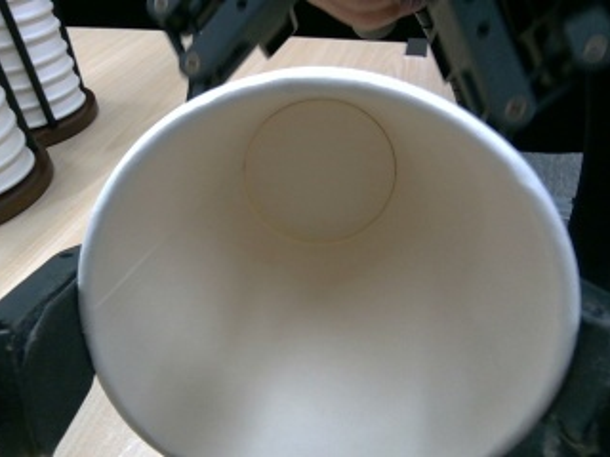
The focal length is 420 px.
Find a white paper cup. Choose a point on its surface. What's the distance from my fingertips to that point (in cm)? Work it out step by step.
Where the fingertips would meet: pixel (290, 256), depth ≈ 11.4 cm
White paper cup: pixel (315, 311), depth ≈ 11.9 cm
Forward = object depth - fingertip depth = 11.9 - 11.4 = 0.5 cm
Right of the fingertips ≈ 0.8 cm
Down from the fingertips ≈ 1.6 cm
Distance = √(forward² + right² + down²) = √(0.5² + 0.8² + 1.6²) = 1.9 cm
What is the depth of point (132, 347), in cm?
8.4
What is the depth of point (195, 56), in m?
0.13
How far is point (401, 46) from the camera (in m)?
0.42
